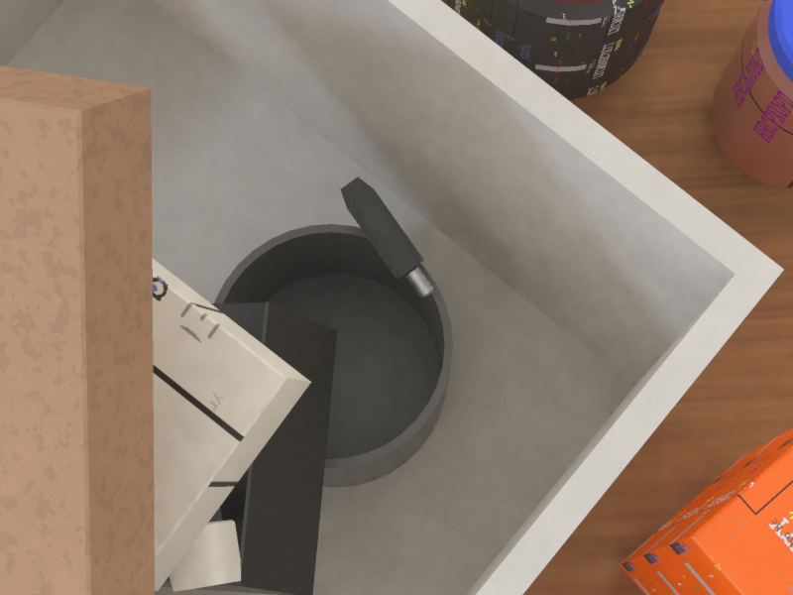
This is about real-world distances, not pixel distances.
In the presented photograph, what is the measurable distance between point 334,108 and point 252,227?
0.242 feet

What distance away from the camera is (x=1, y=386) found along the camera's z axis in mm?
448

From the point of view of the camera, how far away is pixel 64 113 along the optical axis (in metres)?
0.42

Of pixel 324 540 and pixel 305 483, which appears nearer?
pixel 305 483

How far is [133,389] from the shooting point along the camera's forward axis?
0.46 m

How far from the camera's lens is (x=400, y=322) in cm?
71.5

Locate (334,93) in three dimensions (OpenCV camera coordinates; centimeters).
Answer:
(-2.3, -7.4, 65.8)

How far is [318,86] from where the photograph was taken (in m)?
0.67

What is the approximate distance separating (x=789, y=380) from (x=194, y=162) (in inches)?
10.01

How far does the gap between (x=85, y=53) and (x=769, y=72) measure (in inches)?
11.03

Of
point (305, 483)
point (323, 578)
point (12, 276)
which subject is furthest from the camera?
point (323, 578)

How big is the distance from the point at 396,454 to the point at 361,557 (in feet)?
0.21

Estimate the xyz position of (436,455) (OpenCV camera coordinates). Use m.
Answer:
(0.016, 0.062, 0.709)

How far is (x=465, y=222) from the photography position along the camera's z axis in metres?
0.68

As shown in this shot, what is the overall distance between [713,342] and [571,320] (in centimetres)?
19.8

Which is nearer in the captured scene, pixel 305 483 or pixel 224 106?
pixel 305 483

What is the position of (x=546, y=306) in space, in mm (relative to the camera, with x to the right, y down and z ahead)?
(59, 4, 705)

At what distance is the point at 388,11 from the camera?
1.724 ft

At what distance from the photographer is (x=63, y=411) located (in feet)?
1.45

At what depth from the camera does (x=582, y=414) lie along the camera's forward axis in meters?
0.71

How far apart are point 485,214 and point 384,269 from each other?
0.06 m

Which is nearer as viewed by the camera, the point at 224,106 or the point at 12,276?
the point at 12,276

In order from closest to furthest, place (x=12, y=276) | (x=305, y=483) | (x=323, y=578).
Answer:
(x=12, y=276) < (x=305, y=483) < (x=323, y=578)
